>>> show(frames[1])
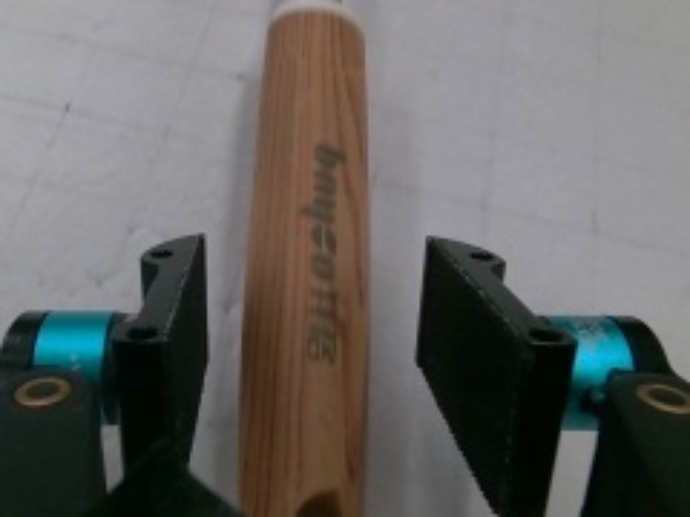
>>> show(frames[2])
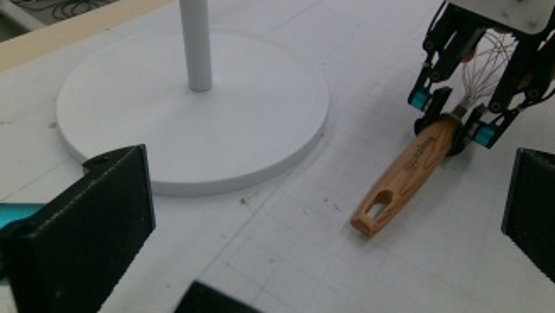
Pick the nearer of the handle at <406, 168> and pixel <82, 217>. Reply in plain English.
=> Out of the handle at <406, 168> and pixel <82, 217>, closest to the camera is pixel <82, 217>.
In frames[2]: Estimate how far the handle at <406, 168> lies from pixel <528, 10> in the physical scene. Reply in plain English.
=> Straight-line distance, pixel <528, 10> to the handle at <406, 168>: 109 millimetres.
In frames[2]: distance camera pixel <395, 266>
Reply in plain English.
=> Along the camera's viewing axis, pixel <395, 266> is 207 millimetres out.
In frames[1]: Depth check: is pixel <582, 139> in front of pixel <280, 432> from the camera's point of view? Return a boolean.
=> False
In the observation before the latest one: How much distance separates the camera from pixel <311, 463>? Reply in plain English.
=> Pixel <311, 463> is at a depth of 84 millimetres.
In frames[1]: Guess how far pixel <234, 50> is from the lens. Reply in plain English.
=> By my estimate, pixel <234, 50> is 149 millimetres from the camera.
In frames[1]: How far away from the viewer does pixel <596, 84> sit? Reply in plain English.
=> The distance from the camera to pixel <596, 84> is 162 millimetres.
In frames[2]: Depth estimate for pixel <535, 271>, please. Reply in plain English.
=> The distance from the camera to pixel <535, 271> is 209 millimetres.
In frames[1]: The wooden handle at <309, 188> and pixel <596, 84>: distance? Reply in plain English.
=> The distance of the wooden handle at <309, 188> from pixel <596, 84> is about 89 millimetres.
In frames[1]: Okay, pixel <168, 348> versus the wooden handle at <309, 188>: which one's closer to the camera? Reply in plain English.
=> Of pixel <168, 348> and the wooden handle at <309, 188>, the camera is closer to pixel <168, 348>.
